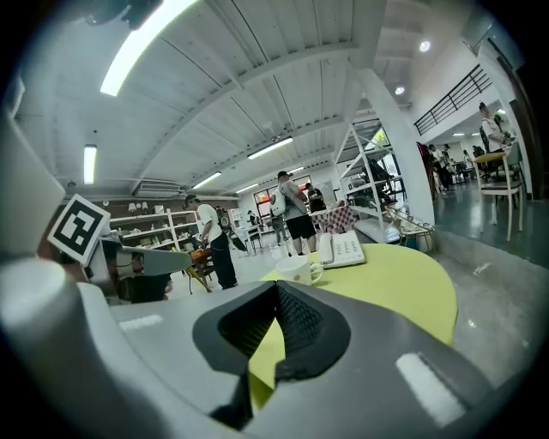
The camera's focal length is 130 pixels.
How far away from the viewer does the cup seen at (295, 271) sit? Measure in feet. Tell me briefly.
The cup seen at (295, 271) sits about 1.1 feet away.
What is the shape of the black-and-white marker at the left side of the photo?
The marker is square.
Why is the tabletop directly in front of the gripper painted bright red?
It is not red; it is yellow-green.
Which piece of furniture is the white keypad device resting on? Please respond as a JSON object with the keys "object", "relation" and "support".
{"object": "white keypad device", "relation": "on", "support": "table"}
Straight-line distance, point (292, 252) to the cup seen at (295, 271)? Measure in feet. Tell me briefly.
My estimate is 8.4 feet.
